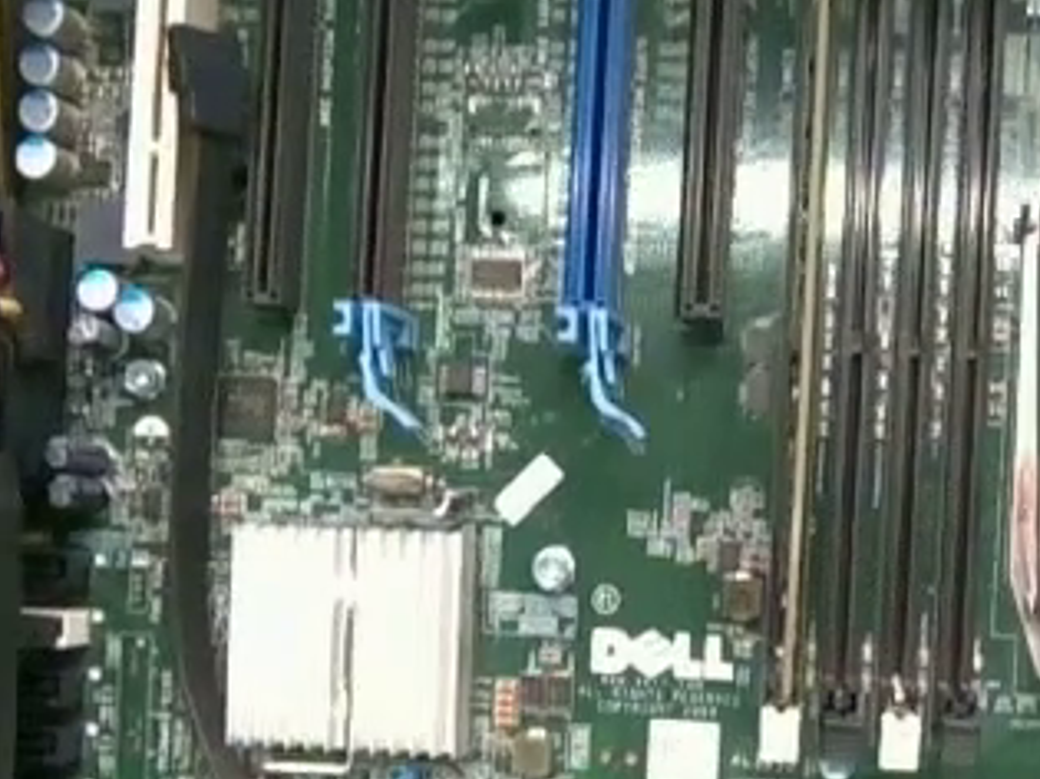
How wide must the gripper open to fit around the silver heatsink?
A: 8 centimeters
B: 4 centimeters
B: 4 centimeters
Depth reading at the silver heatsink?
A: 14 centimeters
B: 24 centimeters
B: 24 centimeters
